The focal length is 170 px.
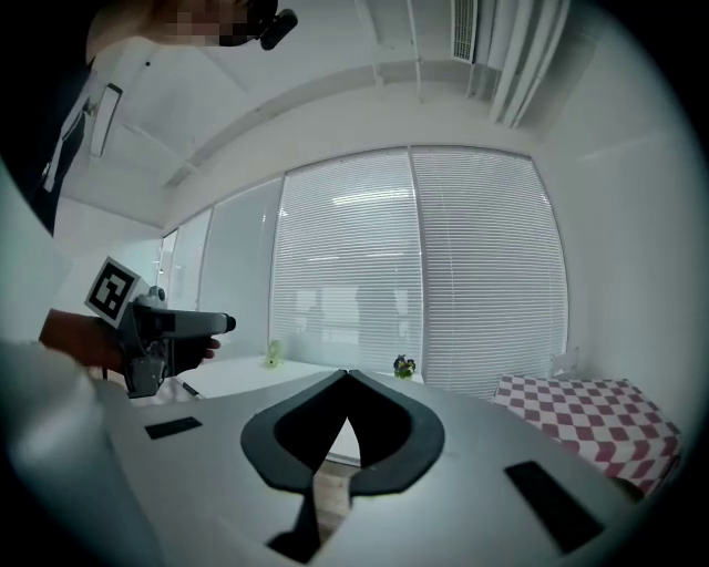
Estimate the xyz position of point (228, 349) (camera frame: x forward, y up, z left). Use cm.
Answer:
(126.0, -58.7, 114.3)

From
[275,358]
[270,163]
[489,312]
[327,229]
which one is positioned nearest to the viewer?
[489,312]

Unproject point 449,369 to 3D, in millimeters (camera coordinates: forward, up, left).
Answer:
(818, -479, -539)

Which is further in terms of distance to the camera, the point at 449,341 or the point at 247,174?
the point at 247,174

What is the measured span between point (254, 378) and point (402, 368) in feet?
2.364

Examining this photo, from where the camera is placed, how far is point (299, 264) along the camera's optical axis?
3.627 feet

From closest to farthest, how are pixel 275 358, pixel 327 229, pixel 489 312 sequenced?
pixel 489 312
pixel 275 358
pixel 327 229

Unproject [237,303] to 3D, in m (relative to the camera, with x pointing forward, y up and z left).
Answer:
(1.247, -0.160, 0.988)

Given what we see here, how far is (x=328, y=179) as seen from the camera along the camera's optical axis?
1.100 meters

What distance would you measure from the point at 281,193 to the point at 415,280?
122.8 centimetres

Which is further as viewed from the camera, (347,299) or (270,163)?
(270,163)

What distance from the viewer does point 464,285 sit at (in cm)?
82.8

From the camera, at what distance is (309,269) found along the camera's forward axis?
1081mm

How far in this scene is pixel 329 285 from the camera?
3.396 ft

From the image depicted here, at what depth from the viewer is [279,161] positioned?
1.227 metres

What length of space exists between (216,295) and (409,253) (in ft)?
5.631

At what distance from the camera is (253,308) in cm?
119.2

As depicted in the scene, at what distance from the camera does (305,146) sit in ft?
3.828

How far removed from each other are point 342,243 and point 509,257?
1011 mm

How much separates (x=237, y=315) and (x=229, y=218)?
963 mm

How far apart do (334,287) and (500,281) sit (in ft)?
3.227

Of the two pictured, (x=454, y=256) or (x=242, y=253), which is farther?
(x=242, y=253)

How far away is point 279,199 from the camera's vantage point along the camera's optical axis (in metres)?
1.208
